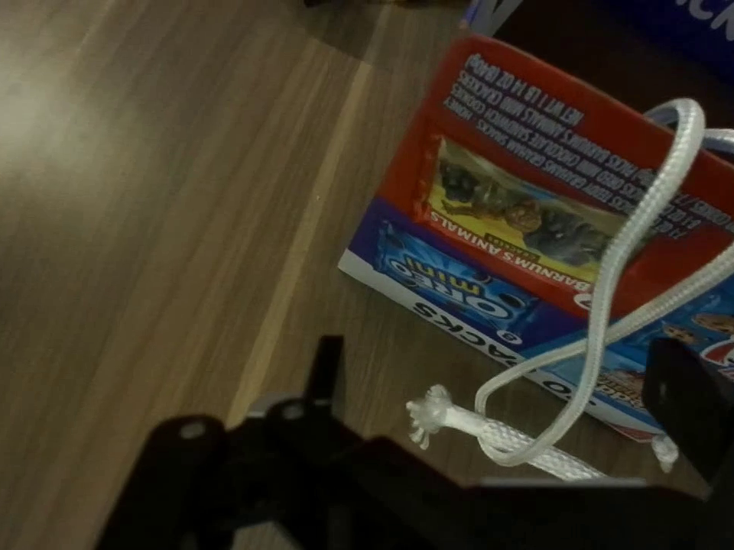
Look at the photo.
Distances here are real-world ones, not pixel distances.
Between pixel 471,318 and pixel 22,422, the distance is 24.4 cm.
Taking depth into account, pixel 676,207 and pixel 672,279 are 3.7 cm apart.
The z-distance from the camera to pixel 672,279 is 19.7 cm.
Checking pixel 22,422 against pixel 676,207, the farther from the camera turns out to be pixel 22,422.
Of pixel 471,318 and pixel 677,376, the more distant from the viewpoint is pixel 471,318.
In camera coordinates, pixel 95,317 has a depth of 32.3 cm.
